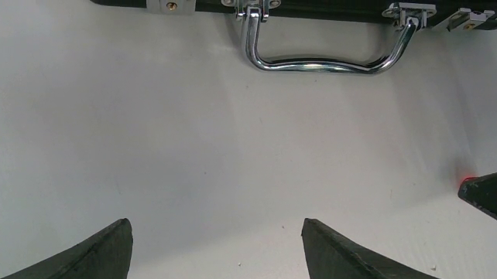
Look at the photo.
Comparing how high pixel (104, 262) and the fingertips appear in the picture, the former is lower.
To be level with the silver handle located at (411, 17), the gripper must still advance 0.135 m.
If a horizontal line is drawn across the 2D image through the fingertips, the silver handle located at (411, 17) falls above it.
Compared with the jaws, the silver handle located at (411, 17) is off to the right.
